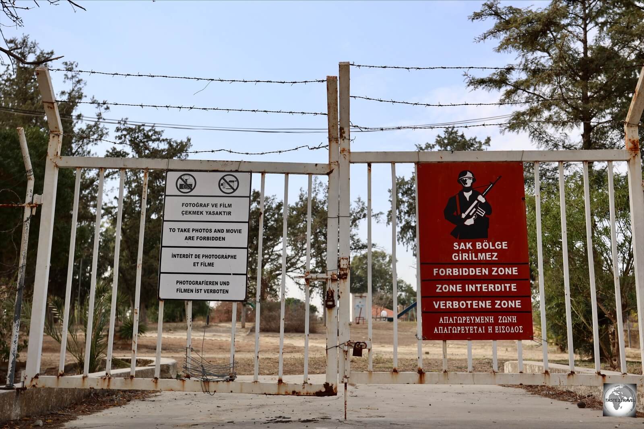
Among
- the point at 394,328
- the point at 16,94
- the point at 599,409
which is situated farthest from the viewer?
the point at 16,94

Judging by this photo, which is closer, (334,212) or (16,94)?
(334,212)

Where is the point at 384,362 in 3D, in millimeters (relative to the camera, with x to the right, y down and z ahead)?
(1538, 3606, 13648)

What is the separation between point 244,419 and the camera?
5.17 meters

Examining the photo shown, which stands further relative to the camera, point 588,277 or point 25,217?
point 588,277

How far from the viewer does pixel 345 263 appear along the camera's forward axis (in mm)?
4555

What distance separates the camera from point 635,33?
1556 cm

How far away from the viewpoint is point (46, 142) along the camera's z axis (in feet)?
50.7

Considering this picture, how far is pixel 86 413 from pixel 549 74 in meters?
14.5

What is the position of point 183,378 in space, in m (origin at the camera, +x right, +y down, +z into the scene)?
(-1.12, 1.33, 4.52)

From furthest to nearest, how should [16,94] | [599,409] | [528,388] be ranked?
[16,94] > [528,388] > [599,409]

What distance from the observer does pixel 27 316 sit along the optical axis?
25.6 ft

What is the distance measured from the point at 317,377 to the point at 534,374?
17.9ft

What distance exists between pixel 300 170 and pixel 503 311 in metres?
2.04

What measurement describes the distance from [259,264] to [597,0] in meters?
16.3

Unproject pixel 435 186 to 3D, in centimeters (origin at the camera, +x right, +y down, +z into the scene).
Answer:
(96, -24, 473)

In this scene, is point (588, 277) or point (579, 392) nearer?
point (579, 392)

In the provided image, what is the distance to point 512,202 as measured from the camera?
15.4ft

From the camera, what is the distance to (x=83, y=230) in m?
17.6

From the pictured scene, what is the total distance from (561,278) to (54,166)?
8.19 m

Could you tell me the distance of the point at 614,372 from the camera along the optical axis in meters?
4.74

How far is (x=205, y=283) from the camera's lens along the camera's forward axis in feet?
15.3

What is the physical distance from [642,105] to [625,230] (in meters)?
5.08
